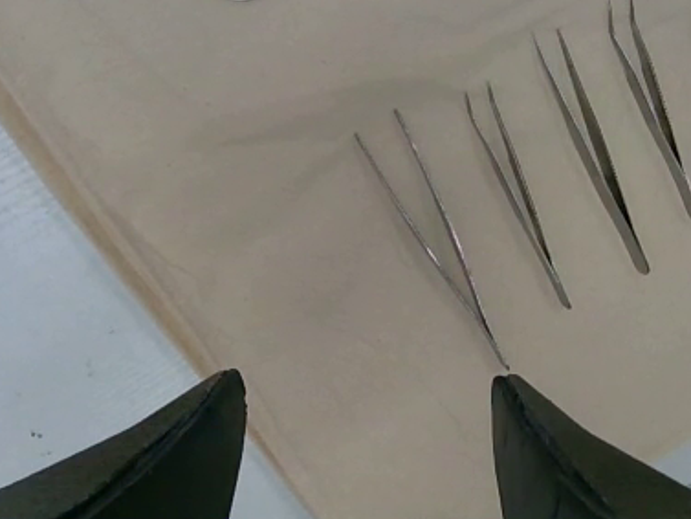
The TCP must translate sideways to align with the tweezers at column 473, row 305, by 4.2 cm to the right.
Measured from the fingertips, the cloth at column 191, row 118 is 20.2 cm away.
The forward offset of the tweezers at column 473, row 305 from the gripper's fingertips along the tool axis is 14.7 cm.
